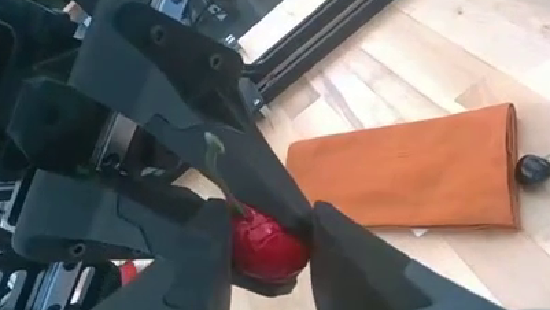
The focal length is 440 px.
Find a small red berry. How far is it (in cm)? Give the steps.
Pixel: (268, 247)
Edges: (244, 273), (280, 225)
Span in the image = sqrt((280 - 244)**2 + (273 - 225)**2) = 60 px
Real span ~ 1.4 cm
Depth = focal length * real span / span in the image = 440 * 1.4 / 60 = 10.3 cm
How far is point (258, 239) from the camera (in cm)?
10.4
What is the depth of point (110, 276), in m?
0.181
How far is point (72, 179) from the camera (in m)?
0.149
